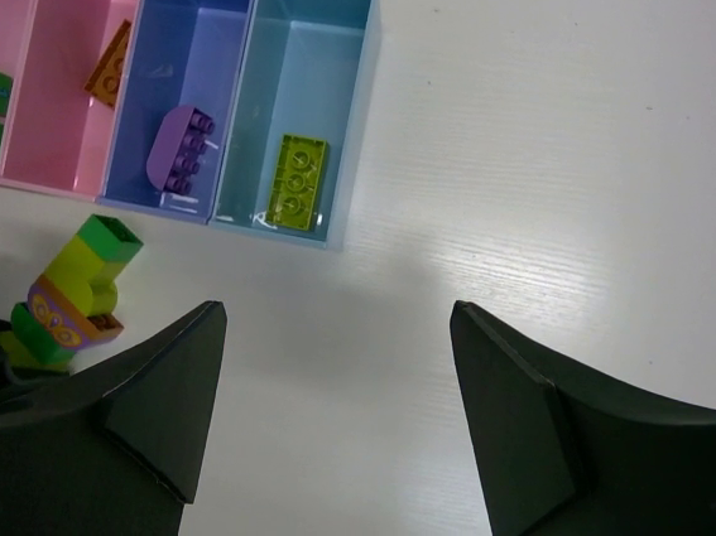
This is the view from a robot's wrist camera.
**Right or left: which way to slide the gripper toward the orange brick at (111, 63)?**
left

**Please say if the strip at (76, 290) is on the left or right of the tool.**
left

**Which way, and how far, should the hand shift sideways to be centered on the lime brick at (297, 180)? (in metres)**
0.030 m to the left

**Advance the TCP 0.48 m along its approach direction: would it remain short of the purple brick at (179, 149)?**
no

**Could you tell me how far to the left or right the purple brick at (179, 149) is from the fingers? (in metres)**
0.112 m to the left

